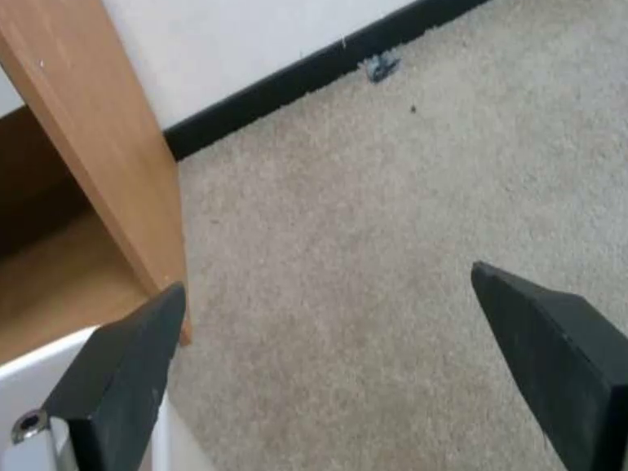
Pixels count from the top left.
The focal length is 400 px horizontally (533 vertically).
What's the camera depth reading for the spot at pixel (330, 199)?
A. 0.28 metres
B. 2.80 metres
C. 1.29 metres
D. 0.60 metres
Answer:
D
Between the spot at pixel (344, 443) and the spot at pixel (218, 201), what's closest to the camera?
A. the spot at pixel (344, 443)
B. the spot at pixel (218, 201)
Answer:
A
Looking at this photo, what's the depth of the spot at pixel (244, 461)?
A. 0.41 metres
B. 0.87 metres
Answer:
A
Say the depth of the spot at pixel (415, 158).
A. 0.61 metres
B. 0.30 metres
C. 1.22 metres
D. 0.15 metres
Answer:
A
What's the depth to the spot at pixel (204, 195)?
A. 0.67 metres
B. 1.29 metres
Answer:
A
